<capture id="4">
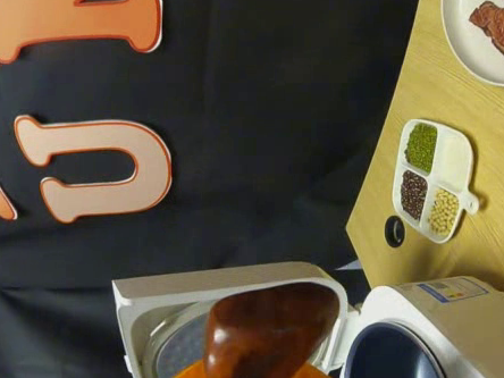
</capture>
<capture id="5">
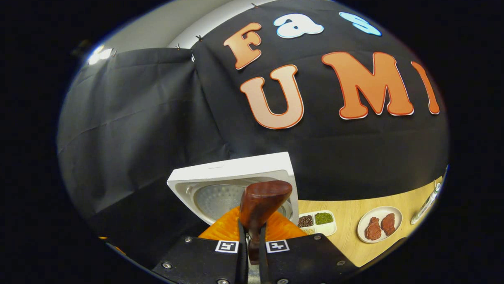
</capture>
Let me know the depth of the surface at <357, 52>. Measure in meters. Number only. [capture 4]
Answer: 0.635
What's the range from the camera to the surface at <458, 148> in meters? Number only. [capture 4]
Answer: 0.455
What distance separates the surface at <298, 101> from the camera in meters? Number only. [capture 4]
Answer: 0.700
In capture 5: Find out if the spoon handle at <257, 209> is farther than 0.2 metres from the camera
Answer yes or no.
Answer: No
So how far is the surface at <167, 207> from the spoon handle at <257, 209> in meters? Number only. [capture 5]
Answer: 0.713
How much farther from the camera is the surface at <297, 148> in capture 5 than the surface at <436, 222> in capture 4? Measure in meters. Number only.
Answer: 0.142
